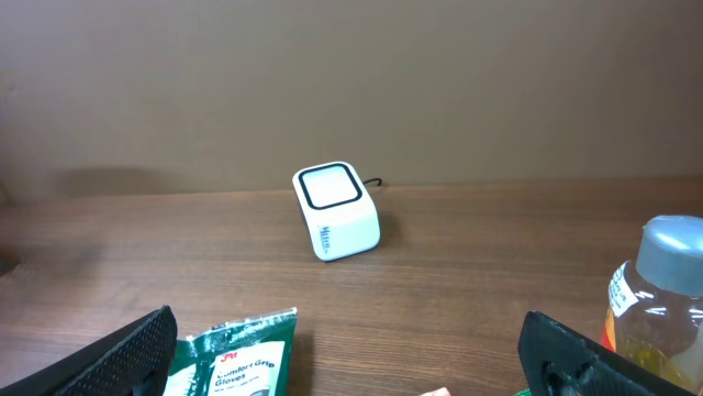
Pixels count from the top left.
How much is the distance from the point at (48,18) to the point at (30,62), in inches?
4.3 in

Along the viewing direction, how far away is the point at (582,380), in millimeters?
70 mm

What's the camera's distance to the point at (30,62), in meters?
0.685 m

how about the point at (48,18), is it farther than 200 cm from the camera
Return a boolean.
false

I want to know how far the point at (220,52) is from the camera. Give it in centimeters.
60.0 cm

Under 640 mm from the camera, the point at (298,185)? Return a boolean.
true

